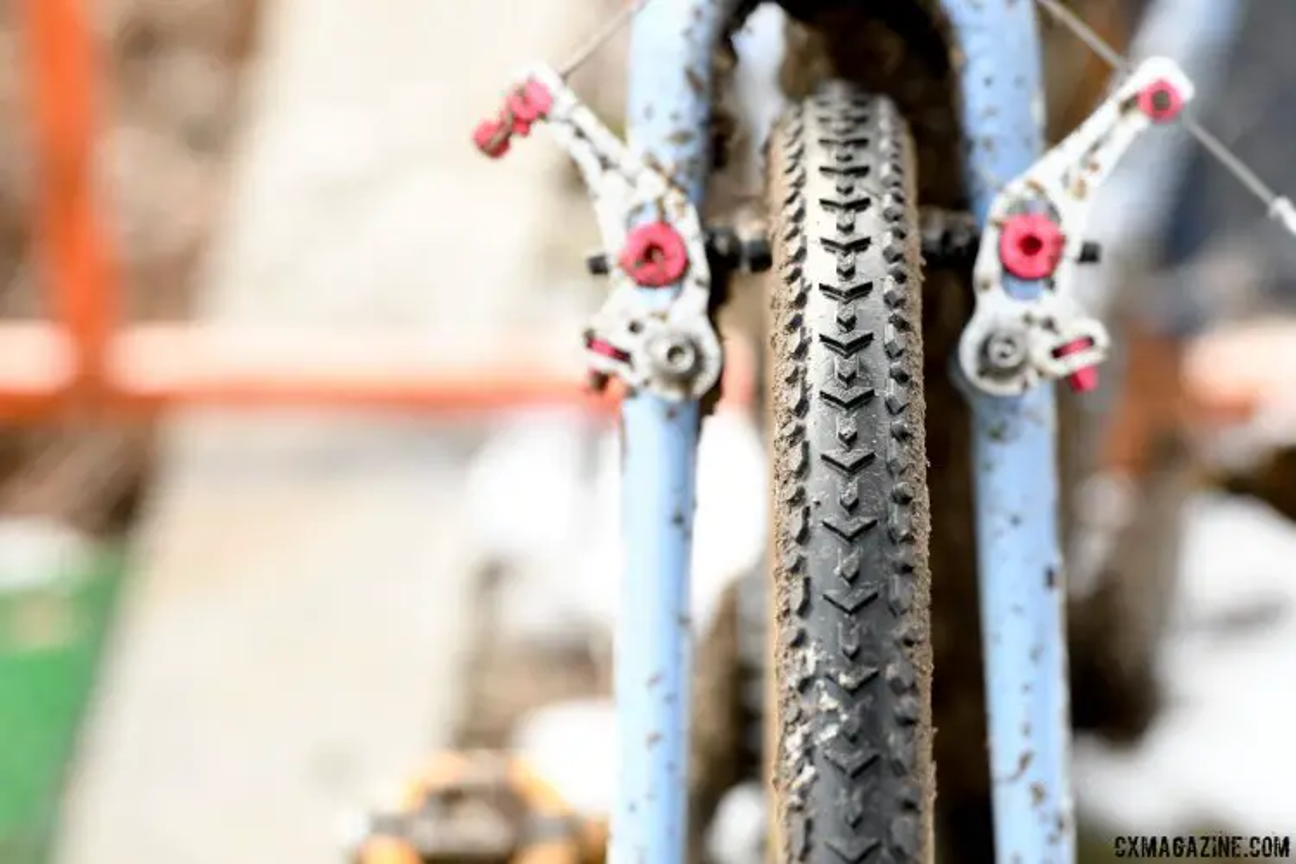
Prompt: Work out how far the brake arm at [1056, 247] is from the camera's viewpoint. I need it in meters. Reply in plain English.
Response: The range from the camera to the brake arm at [1056, 247] is 0.512m.

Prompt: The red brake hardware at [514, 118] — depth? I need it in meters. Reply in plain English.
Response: Relative to the camera, the red brake hardware at [514, 118] sits at a depth of 0.518m.

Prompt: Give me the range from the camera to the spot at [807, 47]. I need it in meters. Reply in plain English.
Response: The depth of the spot at [807, 47] is 0.576m.

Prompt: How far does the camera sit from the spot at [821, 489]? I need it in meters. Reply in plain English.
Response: From the lens, the spot at [821, 489] is about 0.466m away.

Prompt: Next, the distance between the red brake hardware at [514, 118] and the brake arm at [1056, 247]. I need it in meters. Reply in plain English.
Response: The brake arm at [1056, 247] lies at a distance from the red brake hardware at [514, 118] of about 0.122m.

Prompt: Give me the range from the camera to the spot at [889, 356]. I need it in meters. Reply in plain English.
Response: Along the camera's viewing axis, the spot at [889, 356] is 0.471m out.

